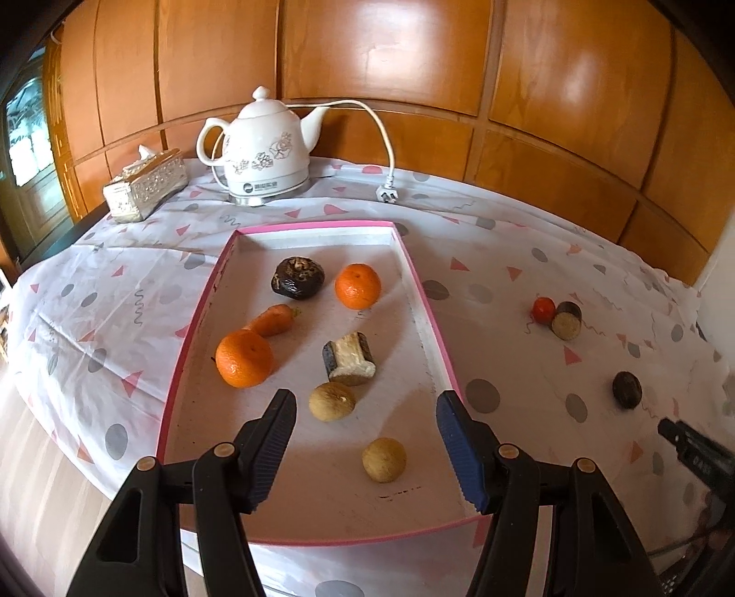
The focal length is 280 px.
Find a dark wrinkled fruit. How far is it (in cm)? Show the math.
Position in the image: (299, 276)
Edges: (275, 270), (322, 285)
Size in the image = √((322 − 275)² + (285 − 270)²) = 49 px
True size ≈ 4.5 cm
Distance = focal length × true size ÷ size in the image = 280 × 4.5 ÷ 49 = 25.7 cm
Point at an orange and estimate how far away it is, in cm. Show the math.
Position in the image: (358, 283)
Edges: (342, 270), (374, 302)
Size in the image = √((374 − 342)² + (302 − 270)²) = 45 px
True size ≈ 3.8 cm
Distance = focal length × true size ÷ size in the image = 280 × 3.8 ÷ 45 = 23.6 cm
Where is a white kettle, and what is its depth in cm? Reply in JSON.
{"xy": [266, 148], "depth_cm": 34.6}
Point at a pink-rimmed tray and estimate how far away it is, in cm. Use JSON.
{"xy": [322, 500], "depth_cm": 14.2}
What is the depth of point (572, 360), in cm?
23.4
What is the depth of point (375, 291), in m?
0.24
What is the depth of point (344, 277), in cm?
23.2
